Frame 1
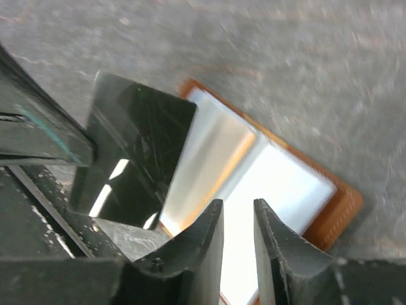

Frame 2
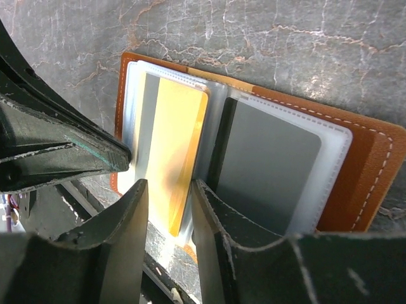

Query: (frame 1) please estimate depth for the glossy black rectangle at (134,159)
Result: 17.4 cm.
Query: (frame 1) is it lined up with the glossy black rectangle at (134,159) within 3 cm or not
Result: No.
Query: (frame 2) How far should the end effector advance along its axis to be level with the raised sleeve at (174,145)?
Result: 1.5 cm.
